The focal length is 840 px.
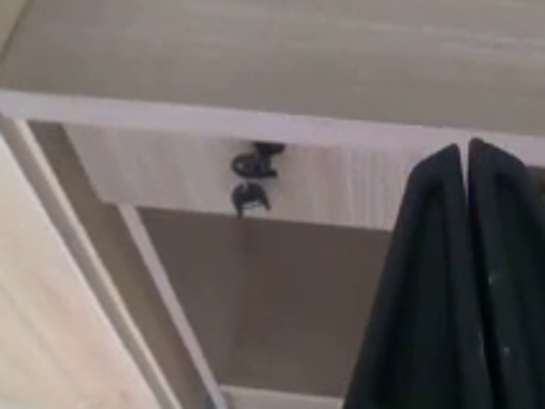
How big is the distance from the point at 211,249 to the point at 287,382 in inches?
8.28

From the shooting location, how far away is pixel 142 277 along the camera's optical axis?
0.77 metres

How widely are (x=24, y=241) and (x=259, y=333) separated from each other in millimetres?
407

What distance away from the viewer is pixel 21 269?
2.312 ft

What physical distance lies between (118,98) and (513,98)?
0.744 feet

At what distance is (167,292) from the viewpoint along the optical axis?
77.0 cm

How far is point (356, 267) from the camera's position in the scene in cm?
104.8

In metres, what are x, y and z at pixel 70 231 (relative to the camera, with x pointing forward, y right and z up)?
(0.656, -0.150, -0.021)

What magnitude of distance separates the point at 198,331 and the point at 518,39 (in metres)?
0.49

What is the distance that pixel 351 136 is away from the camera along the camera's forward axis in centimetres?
48.3

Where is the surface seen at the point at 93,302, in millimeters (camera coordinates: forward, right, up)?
(740, -150, -84)

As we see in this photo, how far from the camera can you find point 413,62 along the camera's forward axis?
0.49 meters

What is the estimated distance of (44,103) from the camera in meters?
0.51

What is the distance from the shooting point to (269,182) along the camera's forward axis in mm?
554

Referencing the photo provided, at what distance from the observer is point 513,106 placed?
46.7cm

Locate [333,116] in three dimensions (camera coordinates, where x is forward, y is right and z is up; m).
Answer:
(0.475, 0.036, 0.050)
